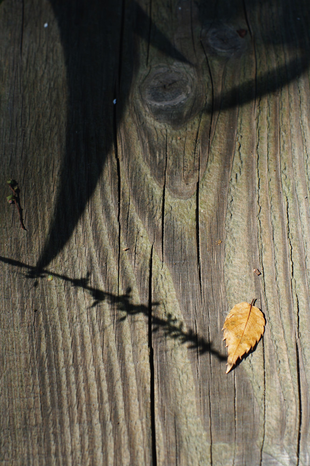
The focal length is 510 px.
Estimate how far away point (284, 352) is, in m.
0.216
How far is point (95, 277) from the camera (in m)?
0.230
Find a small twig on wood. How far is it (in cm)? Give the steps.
Pixel: (16, 200)
Edges: (10, 179), (23, 229)
Size in the image = √((23 − 10)² + (229 − 179)²) = 52 px
Actual size ≈ 2.5 cm
Depth = focal length × actual size ÷ size in the image = 510 × 2.5 ÷ 52 = 24.5 cm
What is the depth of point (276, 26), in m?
0.290
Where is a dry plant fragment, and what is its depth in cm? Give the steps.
Pixel: (242, 330)
Edges: (226, 373), (253, 299)
Size in the image = √((253 − 226)² + (373 − 299)²) = 79 px
Actual size ≈ 3.4 cm
Depth = focal length × actual size ÷ size in the image = 510 × 3.4 ÷ 79 = 21.9 cm
